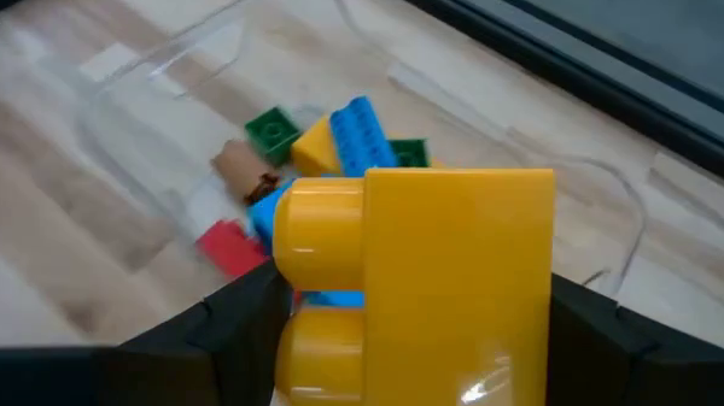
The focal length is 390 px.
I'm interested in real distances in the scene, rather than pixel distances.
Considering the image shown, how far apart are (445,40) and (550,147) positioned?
0.146 metres

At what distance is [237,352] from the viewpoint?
0.222 feet

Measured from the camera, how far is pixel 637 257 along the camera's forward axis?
11.76 inches

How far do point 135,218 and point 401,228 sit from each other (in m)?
0.262

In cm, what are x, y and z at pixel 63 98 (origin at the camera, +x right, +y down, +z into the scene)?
(-24.7, -8.7, 32.0)

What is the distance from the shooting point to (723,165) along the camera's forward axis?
33.3 centimetres

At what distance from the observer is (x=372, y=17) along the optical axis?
392 millimetres

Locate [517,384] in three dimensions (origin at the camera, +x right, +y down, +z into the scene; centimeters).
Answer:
(3.1, 3.7, 7.9)

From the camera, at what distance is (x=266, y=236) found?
0.723 ft

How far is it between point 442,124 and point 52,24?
0.365 meters

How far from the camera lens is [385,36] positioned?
1.251 ft

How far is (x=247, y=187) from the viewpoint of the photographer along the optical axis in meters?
0.262

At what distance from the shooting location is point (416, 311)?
0.079 metres

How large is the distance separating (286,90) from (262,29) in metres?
0.080

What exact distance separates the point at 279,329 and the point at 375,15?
37.6cm

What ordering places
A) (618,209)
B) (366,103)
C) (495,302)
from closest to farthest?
(495,302), (366,103), (618,209)

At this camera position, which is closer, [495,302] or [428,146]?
[495,302]

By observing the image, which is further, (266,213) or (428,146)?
(428,146)

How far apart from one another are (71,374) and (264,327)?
4.7cm

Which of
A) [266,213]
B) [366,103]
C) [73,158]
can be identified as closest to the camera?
[266,213]

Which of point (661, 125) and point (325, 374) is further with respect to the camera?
point (661, 125)

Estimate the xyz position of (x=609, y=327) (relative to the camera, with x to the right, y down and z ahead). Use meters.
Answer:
(0.042, 0.021, 0.066)

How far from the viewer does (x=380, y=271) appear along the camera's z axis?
3.17 inches
